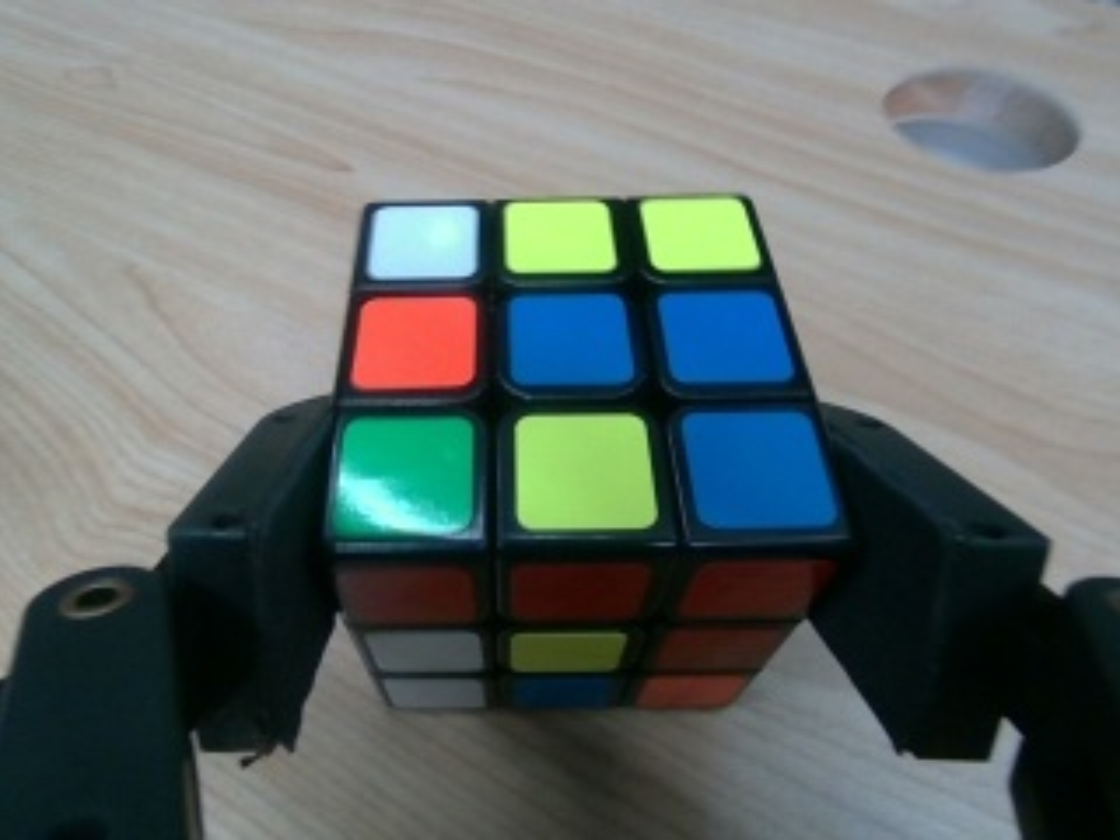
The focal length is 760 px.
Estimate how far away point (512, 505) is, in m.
0.071
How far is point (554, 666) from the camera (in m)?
0.092
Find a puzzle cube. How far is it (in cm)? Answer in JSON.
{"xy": [586, 516], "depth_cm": 7.1}
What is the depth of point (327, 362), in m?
0.165
